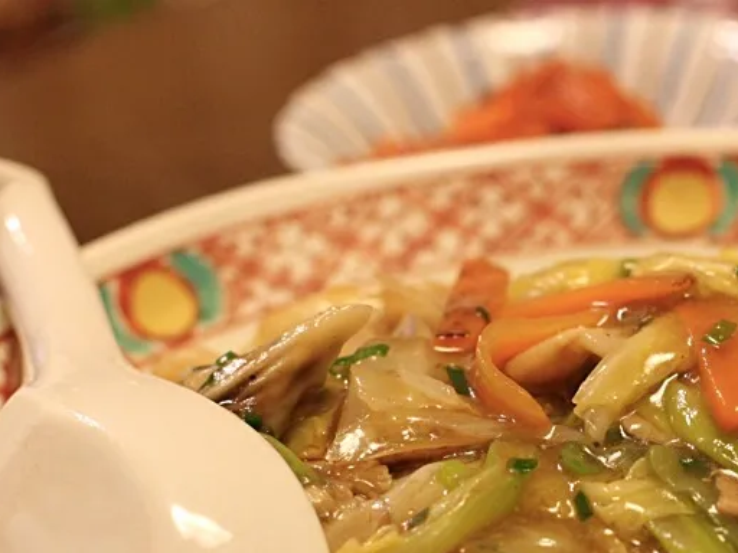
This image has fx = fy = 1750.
Prompt: ok so the carrot piece at (604, 295) and the white ceramic spoon, which one is further away from the camera in this shot
Response: The carrot piece.

Prompt: ok so point (189, 285) and the stir-fried vegetable dish at (666, 506), which one is further away from the camera in this shot
Response: Point (189, 285).

Prompt: ok so point (412, 252) and point (548, 462), which one is further away from the camera in this shot
Response: Point (412, 252).

Prompt: Judging from the image, how far is point (712, 392) from the carrot piece at (604, 295), in cm?
Response: 3.6 centimetres.

Prompt: What's the camera's distance to point (712, 392), in cm?
Response: 25.9 centimetres.

Prompt: Please determine how far apart the stir-fried vegetable dish at (666, 506) and point (189, 285) are. Give it in cm.
Response: 13.9 centimetres.

